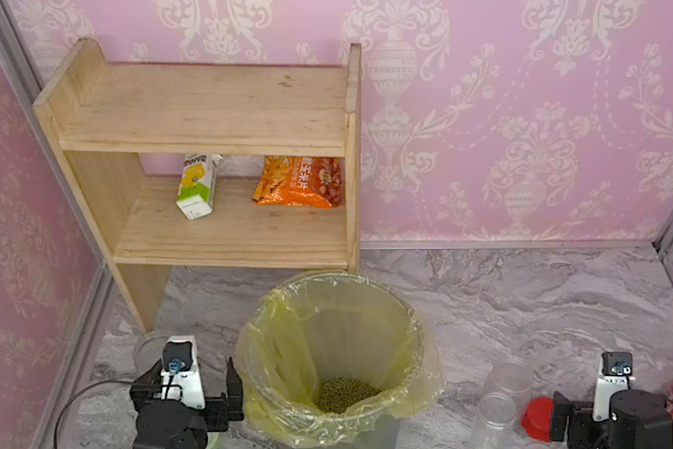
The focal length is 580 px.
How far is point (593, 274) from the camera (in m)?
1.185
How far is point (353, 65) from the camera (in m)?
0.780
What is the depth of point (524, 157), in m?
1.095
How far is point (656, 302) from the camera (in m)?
1.135
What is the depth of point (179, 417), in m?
0.635
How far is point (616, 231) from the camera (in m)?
1.250
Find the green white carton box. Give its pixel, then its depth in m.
(195, 198), 0.941 m
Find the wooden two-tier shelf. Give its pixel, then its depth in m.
(176, 165), 0.992 m
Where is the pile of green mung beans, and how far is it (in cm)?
(338, 394), 98.1 cm
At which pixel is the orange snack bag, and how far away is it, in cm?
(286, 181), 96.8 cm
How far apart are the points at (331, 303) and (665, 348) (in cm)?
64.6
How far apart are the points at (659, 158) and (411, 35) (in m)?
0.539
